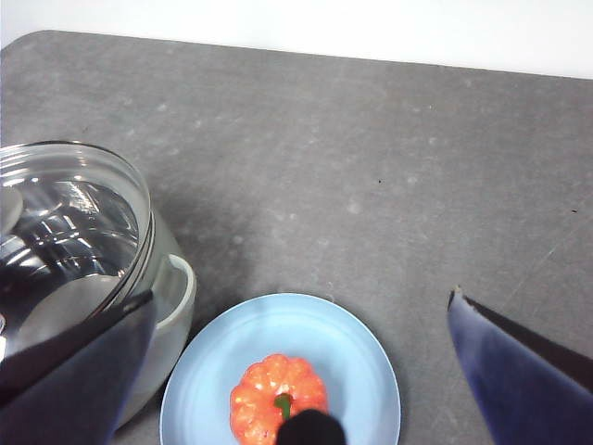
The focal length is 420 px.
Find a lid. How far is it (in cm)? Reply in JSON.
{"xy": [65, 223], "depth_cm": 41.9}
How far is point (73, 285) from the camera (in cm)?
45.1
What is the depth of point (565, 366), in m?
0.085
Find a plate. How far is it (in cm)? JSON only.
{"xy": [352, 362], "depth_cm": 38.6}
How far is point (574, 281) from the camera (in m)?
0.429
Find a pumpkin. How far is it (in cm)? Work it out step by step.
Position in the image: (270, 394)
Edge pixels: (231, 425), (314, 371)
Size in the image = √((314 - 231)² + (425 - 371)²) = 99 px
Actual size ≈ 7.4 cm
Distance = focal length · actual size / size in the image = 420 · 7.4 / 99 = 31.4 cm
